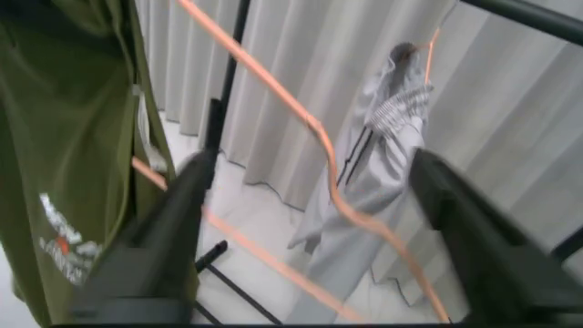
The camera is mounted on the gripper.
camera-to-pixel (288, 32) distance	4 ft
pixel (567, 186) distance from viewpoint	3 ft
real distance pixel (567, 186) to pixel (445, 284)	2 ft
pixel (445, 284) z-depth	4 ft
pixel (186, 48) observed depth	5 ft
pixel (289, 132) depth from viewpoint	5 ft
